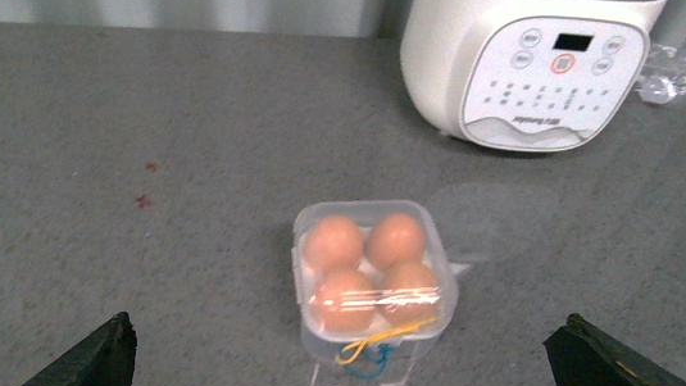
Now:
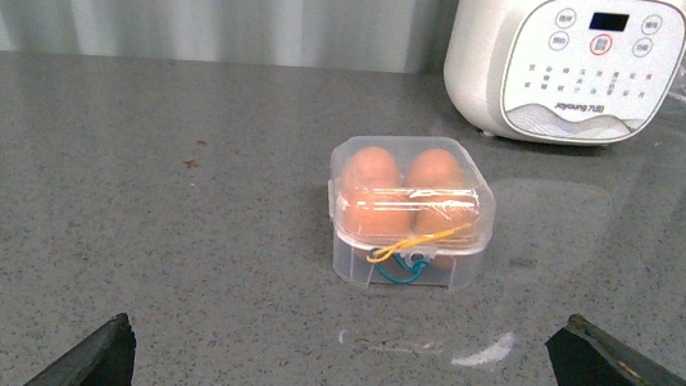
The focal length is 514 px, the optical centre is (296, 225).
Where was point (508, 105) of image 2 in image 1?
[467, 118]
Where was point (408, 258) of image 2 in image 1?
[375, 347]
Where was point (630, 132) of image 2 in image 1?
[581, 141]
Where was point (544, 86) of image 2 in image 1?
[504, 101]
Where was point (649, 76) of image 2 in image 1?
[605, 92]
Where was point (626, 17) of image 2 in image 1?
[590, 38]
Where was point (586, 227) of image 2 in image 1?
[535, 261]
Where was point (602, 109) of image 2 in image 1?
[557, 122]
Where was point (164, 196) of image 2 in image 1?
[121, 253]
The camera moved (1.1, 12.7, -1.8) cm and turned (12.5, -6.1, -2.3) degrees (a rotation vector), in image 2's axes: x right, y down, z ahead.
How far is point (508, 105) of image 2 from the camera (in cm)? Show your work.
In image 1: (467, 118)
Lens distortion: small
With the camera's turn undone = (467, 118) rotated by (-12.5, 6.1, 2.3) degrees = (528, 238)
Shift in y = 238 - 105 = 133 px
Pixels from centre = 238 - 225 = 13 px
Depth = (focal length * move down - pixels from centre * move ahead) / shift = (514 * 12.7 - 13 * (-1.8)) / 133 = (6527.8 - (-23.4)) / 133 = 6551.2 / 133 = 49.3 cm
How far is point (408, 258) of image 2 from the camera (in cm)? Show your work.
In image 1: (375, 347)
Lens distortion: small
With the camera's turn undone = (375, 347) rotated by (-12.5, 6.1, 2.3) degrees = (433, 483)
Shift in y = 483 - 258 = 225 px
Pixels from centre = 483 - 225 = 258 px
Depth = (focal length * move down - pixels from centre * move ahead) / shift = (514 * 12.7 - 258 * (-1.8)) / 225 = (6527.8 - (-464.4)) / 225 = 6992.2 / 225 = 31.1 cm
